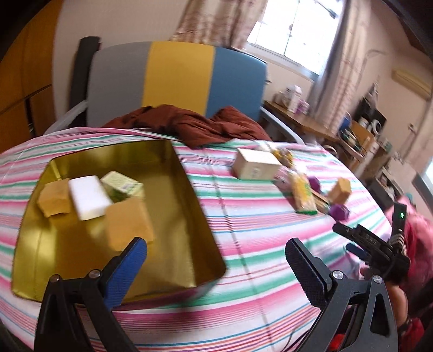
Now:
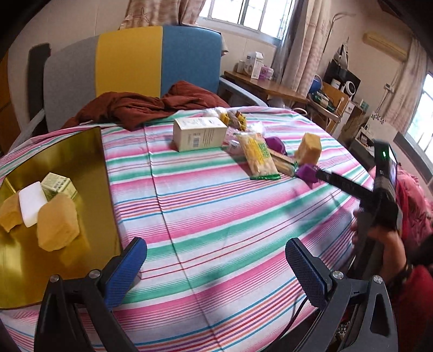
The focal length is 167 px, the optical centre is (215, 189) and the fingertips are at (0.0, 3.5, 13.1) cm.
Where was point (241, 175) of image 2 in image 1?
[288, 208]
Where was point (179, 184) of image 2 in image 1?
[243, 209]
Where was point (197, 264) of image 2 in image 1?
[260, 276]
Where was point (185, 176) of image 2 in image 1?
[247, 203]
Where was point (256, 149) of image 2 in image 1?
[302, 187]
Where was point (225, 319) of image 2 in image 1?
[277, 319]
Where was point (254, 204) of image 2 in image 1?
[299, 233]
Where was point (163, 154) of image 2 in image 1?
[226, 179]
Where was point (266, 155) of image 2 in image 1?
[309, 193]
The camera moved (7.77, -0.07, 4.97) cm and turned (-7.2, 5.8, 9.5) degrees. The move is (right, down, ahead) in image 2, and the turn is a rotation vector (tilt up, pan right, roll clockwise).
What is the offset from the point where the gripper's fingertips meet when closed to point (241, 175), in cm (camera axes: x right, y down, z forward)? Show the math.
In image 1: (288, 208)
Lens distortion: too large to triangulate
Depth ≈ 29.6 cm
Right of the camera = (x - centre x) · depth / focal length = (241 - 215) · 29.6 / 167 = 4.6 cm
Down from the camera = (y - centre y) · depth / focal length = (175 - 189) · 29.6 / 167 = -2.5 cm
Offset = (right, down, depth) - fingertips = (4.6, -2.5, 29.6) - (0.0, 3.5, 13.1) = (4.6, -6.0, 16.5) cm
Is that point where the fingertips would close? no
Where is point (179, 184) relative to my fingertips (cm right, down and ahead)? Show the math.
In image 1: (243, 209)
Lens distortion: small
Without the rotation = (243, 209) rotated by (7.2, -5.8, -9.5) degrees = (227, 184)
Disparity in x = 227 - 179 = 48 px
Pixels from centre = 227 - 215 = 12 px
Depth = (focal length · move right - pixels from centre · move ahead) / disparity = (167 · 7.77 - 12 · 4.97) / 48 = (1297.59 - 59.64) / 48 = 1237.95 / 48 = 25.8 cm
Right of the camera = (x - centre x) · depth / focal length = (179 - 215) · 25.8 / 167 = -5.6 cm
Down from the camera = (y - centre y) · depth / focal length = (184 - 189) · 25.8 / 167 = -0.8 cm
Offset = (right, down, depth) - fingertips = (-5.6, -0.8, 25.8) - (0.0, 3.5, 13.1) = (-5.6, -4.3, 12.7) cm
Is that point where the fingertips would close? no
